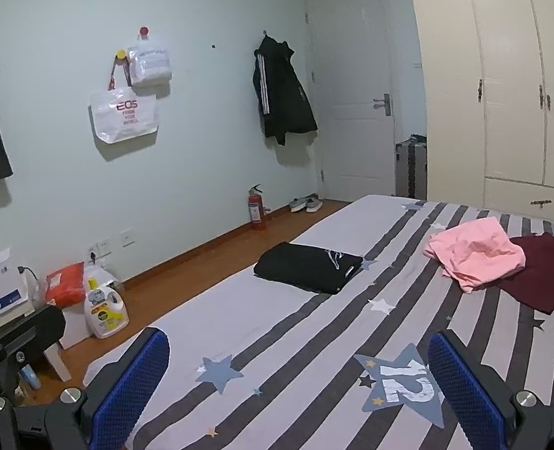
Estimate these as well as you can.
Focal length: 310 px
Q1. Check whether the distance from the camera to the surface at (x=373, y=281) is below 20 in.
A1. No.

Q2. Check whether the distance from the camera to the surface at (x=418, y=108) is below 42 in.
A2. No.

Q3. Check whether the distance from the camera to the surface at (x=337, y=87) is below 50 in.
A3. No.

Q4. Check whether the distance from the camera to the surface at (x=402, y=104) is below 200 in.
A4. Yes.

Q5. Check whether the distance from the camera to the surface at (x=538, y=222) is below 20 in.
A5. No.

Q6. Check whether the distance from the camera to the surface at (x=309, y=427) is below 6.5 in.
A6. No.

